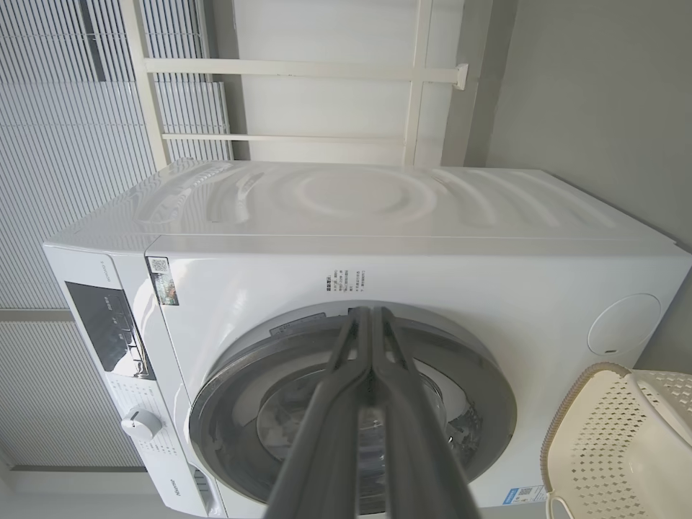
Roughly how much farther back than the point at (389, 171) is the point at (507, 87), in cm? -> about 19.9 cm
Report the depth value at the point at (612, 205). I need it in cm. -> about 55.0 cm
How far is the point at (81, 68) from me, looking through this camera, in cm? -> about 99.6 cm
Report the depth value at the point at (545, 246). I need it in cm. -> about 41.3 cm
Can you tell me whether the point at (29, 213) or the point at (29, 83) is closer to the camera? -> the point at (29, 83)
